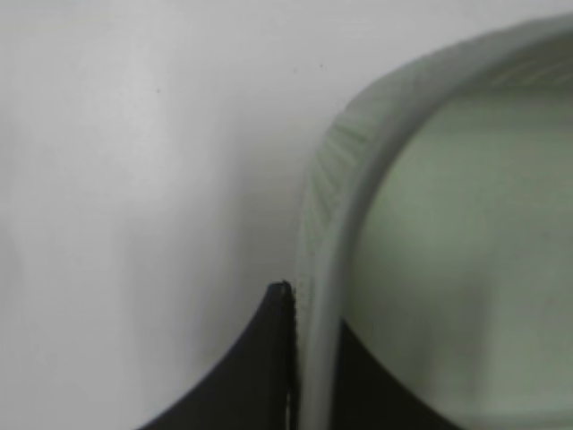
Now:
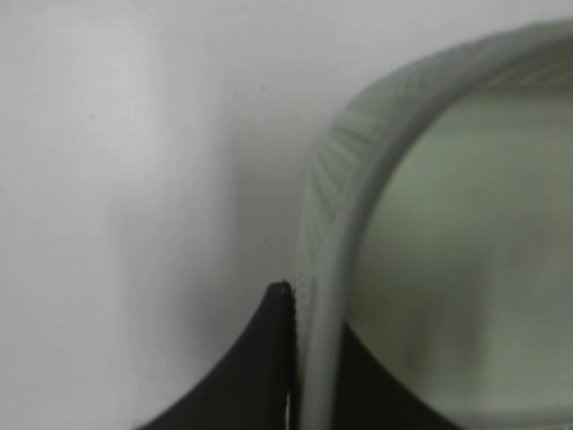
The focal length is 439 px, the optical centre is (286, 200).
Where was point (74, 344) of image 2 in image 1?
[133, 315]
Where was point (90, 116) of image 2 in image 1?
[159, 88]
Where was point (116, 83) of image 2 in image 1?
[185, 56]
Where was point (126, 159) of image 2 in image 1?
[191, 131]
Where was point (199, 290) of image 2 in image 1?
[254, 265]
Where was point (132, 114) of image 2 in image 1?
[198, 86]
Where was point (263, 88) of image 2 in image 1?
[323, 63]
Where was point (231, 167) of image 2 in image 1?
[290, 141]
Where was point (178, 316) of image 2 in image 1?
[234, 291]
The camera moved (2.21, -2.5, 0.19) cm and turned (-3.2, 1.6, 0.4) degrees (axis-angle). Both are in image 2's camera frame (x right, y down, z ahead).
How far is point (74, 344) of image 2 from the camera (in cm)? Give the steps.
Match in image 1: (133, 315)
Lens distortion: small
With the camera's turn undone = (133, 315) rotated by (3.2, -1.6, -0.4) degrees = (122, 291)
Shift in y = 291 - 344 = -53 px
Pixels from centre = 291 - 200 = 91 px
Depth = (focal length · move down - pixels from centre · move ahead) / shift = (439 · (-2.5) - 91 · 0.19) / (-53) = (-1097.5 - 17.29) / (-53) = -1114.79 / (-53) = 21.0 cm
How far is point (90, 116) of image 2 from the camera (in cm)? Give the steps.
Match in image 1: (159, 88)
Lens distortion: small
With the camera's turn undone = (159, 88) rotated by (3.2, -1.6, -0.4) degrees = (143, 61)
Shift in y = 61 - 116 = -55 px
Pixels from centre = 61 - 200 = -139 px
Depth = (focal length · move down - pixels from centre · move ahead) / shift = (439 · (-2.5) - (-139) · 0.19) / (-55) = (-1097.5 - (-26.41)) / (-55) = -1071.09 / (-55) = 19.5 cm
